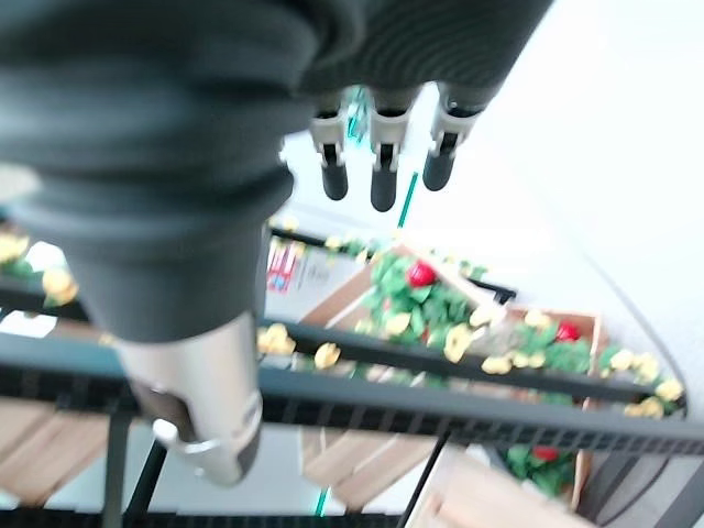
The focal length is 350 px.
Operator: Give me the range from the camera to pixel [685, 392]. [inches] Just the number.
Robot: 25.7
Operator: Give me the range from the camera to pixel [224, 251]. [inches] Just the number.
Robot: 2.6
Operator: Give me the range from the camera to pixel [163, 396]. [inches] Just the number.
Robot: 3.5
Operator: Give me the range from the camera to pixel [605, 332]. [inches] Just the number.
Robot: 31.5
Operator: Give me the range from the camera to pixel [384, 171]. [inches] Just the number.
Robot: 7.1
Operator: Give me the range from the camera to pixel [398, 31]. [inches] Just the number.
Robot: 2.7
